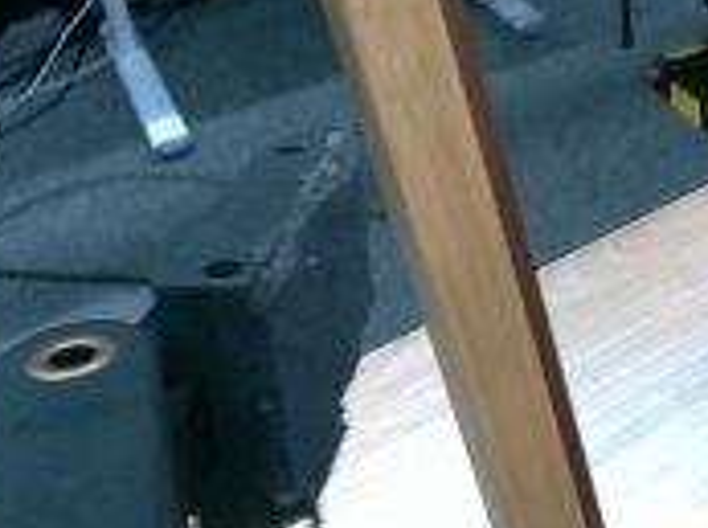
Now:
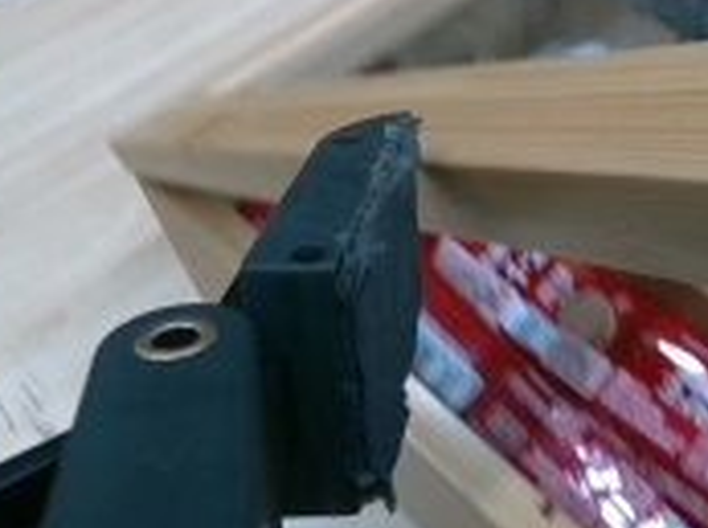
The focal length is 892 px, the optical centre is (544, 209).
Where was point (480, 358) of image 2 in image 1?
out of view
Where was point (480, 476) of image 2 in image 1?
out of view
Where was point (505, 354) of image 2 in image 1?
out of view
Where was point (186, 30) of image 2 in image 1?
hidden
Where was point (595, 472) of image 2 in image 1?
out of view
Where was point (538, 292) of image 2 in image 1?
out of view
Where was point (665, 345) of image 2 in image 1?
out of view
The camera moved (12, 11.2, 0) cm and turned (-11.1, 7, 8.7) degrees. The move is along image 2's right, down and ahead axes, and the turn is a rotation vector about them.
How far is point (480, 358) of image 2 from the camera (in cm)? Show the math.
Match in image 1: out of view, so can't triangulate
Depth ≈ 21.7 cm
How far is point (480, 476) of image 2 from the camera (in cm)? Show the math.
Match in image 1: out of view, so can't triangulate
Depth ≈ 19.4 cm
